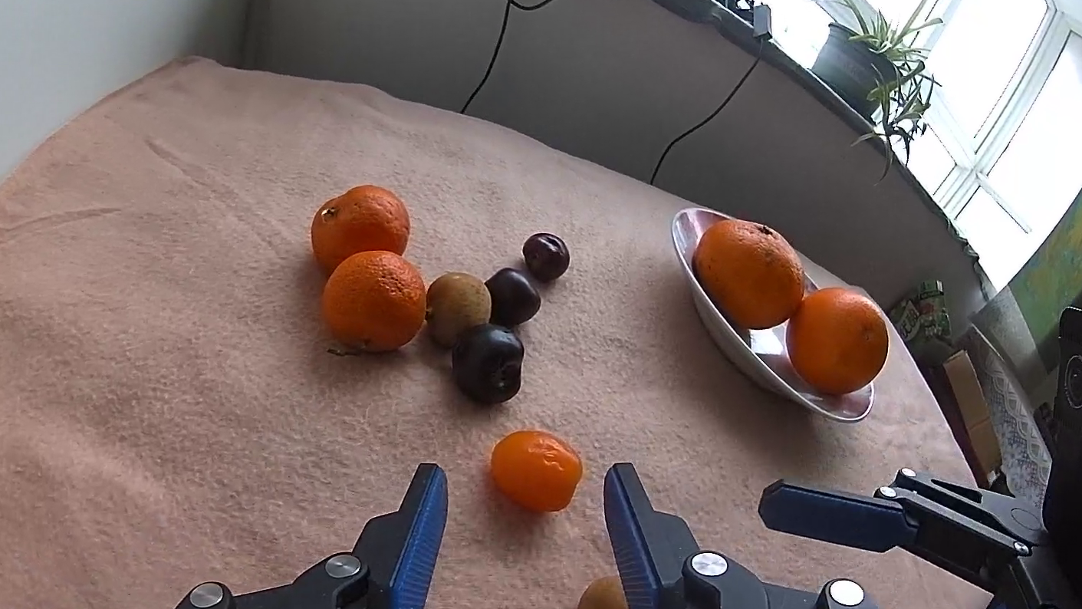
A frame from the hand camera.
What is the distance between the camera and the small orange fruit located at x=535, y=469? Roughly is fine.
The depth is 14 cm.
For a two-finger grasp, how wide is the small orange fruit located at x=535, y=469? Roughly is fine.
Around 3 cm, I'd say.
